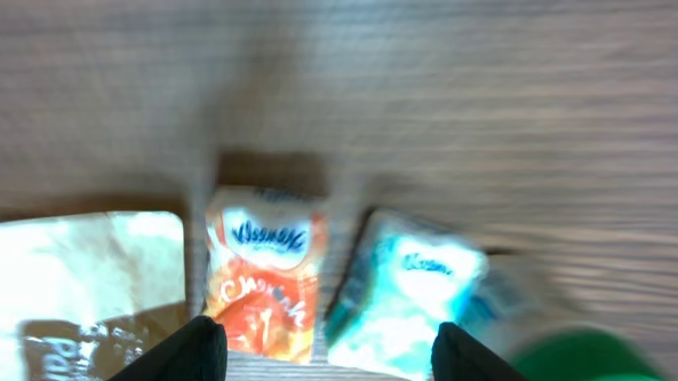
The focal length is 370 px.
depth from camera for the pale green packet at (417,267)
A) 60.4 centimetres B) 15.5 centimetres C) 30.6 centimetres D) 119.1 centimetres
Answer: B)
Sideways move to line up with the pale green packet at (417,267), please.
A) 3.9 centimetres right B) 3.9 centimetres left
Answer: A)
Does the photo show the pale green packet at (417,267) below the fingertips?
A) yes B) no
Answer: B)
